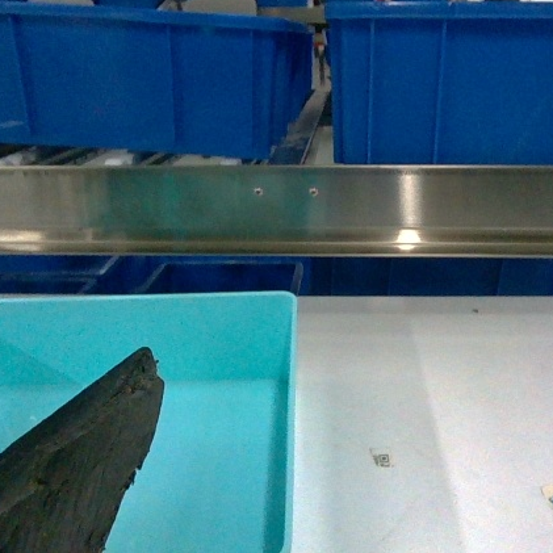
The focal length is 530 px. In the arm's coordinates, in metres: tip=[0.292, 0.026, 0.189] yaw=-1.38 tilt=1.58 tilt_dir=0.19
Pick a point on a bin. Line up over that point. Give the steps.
Bin: pixel (216, 409)
Spot straight below the gripper: below the picture
Gap right in the picture ≈ -0.121 m
Gap up in the picture ≈ 0.259 m
Picture right, in the arm's axes = (cos(yaw), sin(yaw)) = (cos(-1.38), sin(-1.38)) = (0.190, -0.982)
Picture up, in the arm's axes = (-sin(yaw), cos(yaw)) = (0.982, 0.190)
Move = gap right · picture right + gap up · picture up = -0.121 · (0.190, -0.982) + 0.259 · (0.982, 0.190) = (0.231, 0.168) m
Target = tip + move = (0.292, 0.026) + (0.231, 0.168) = (0.523, 0.194) m
Distance to move = √(0.231² + 0.168²) = 0.286 m
Already lined up (within 0.02 m)? 0.286 ≥ 0.02, so no
